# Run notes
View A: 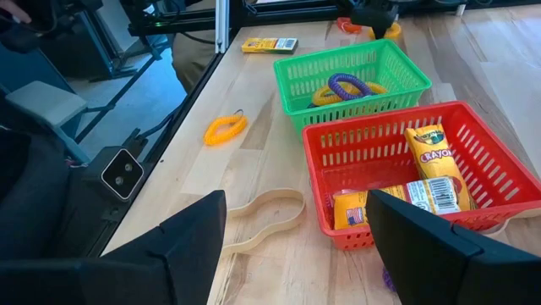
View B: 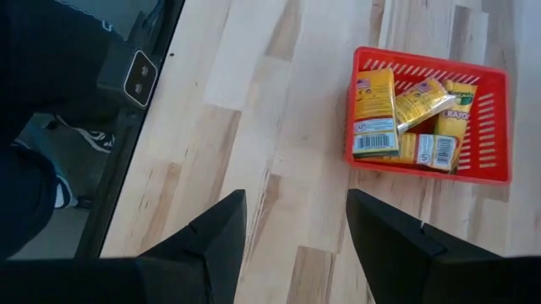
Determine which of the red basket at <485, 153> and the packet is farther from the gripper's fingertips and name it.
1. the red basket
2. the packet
1. the red basket
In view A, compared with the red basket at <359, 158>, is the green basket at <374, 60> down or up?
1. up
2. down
1. up
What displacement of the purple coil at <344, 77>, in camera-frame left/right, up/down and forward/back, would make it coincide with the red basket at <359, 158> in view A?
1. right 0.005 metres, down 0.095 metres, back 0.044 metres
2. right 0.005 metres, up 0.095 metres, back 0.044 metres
1. right 0.005 metres, down 0.095 metres, back 0.044 metres
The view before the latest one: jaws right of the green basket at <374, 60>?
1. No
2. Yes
1. No
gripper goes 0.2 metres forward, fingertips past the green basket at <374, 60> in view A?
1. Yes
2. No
2. No
